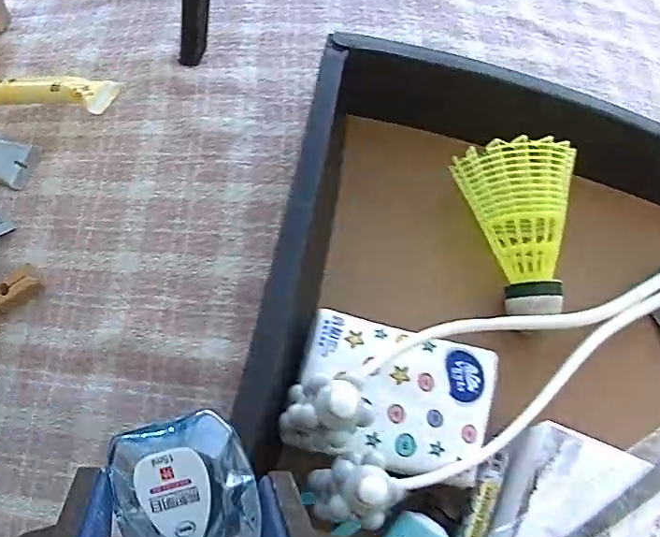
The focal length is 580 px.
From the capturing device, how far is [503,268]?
24.9 cm

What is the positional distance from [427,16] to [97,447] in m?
0.31

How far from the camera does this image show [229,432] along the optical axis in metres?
0.11

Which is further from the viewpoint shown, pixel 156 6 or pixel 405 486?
pixel 156 6

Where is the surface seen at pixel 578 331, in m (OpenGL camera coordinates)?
(0.119, -0.026, -0.254)

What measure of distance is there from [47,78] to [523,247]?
25.9cm

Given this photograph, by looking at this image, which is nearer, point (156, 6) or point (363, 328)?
point (363, 328)

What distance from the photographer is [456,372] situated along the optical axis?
0.692 ft

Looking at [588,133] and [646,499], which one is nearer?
[646,499]

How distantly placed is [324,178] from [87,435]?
5.73 inches

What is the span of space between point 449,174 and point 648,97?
179 mm

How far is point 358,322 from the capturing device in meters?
0.22

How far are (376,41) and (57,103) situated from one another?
6.98 inches

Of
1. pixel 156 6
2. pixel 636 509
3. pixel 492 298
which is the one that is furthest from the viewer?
pixel 156 6

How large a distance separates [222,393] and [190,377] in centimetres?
1.6

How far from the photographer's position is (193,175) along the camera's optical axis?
27.6cm

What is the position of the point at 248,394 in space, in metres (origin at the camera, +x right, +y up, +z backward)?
(-0.027, -0.042, -0.186)

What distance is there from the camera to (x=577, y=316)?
0.753ft

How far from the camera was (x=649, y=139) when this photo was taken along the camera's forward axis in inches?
10.12

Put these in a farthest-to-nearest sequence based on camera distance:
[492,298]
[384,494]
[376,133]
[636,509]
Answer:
[376,133], [492,298], [636,509], [384,494]

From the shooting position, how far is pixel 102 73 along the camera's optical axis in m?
0.30

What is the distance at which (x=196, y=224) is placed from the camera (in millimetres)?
264

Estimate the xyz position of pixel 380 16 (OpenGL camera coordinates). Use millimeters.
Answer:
(39, 156, -337)
